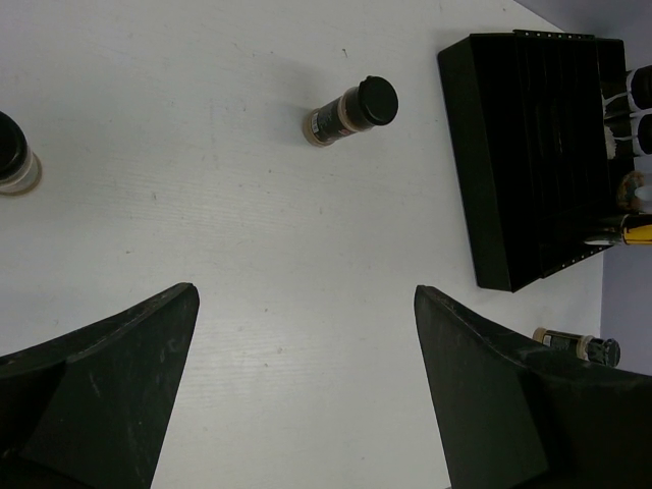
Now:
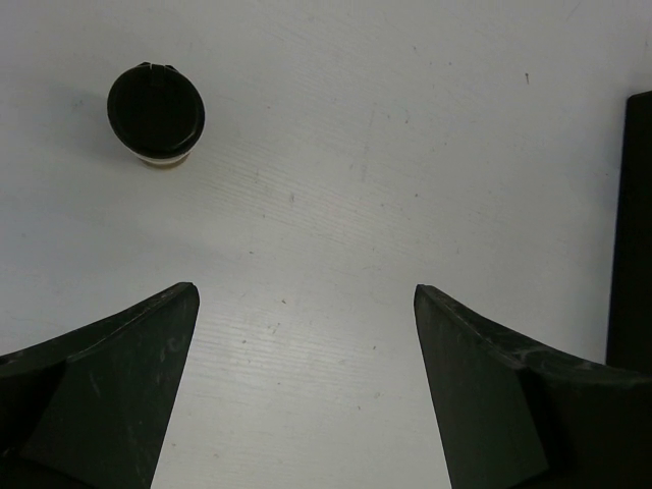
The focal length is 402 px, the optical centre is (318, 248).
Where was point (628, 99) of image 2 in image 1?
[437, 55]
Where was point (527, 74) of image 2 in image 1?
[344, 49]
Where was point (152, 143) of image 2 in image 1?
out of view
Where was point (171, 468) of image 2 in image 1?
hidden
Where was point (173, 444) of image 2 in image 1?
hidden
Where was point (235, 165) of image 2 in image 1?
[91, 178]
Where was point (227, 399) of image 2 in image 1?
hidden
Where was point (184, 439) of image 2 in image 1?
hidden
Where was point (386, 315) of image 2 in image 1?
[269, 279]
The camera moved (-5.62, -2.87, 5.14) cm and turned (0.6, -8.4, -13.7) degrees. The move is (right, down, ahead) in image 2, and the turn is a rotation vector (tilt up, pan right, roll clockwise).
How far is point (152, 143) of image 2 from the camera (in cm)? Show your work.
Match in image 1: out of view, so can't triangulate
Depth ≈ 17.4 cm
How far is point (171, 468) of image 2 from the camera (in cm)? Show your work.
Match in image 1: hidden, so can't triangulate
Depth ≈ 29.9 cm
